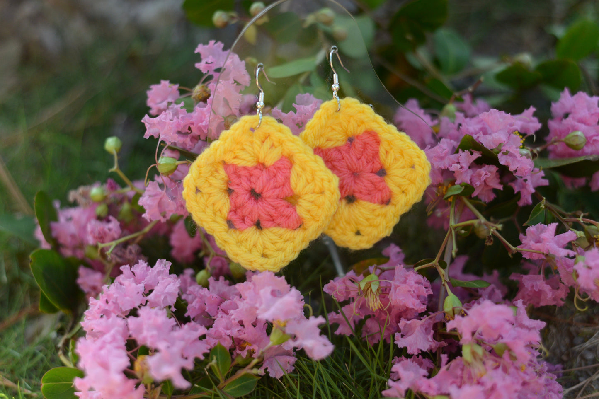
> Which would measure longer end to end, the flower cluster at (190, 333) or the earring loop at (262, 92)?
The flower cluster.
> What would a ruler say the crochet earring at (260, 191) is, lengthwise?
~7 cm.
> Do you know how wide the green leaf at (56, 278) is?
~2 cm.
